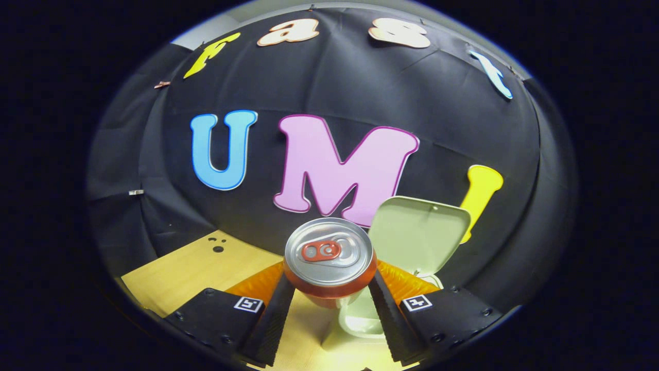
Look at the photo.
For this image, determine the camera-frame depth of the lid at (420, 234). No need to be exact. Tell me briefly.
0.25 metres, roughly.
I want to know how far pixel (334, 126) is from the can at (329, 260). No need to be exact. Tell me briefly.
~0.36 metres
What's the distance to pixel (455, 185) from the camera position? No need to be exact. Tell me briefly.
Close to 0.35 metres.
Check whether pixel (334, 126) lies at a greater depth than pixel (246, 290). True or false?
True
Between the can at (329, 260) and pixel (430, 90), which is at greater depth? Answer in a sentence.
Pixel (430, 90) is more distant.
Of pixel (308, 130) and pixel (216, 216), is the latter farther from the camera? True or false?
True
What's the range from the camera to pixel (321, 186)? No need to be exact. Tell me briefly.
About 0.43 metres from the camera.
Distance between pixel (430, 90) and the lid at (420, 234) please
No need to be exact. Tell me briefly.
0.39 metres
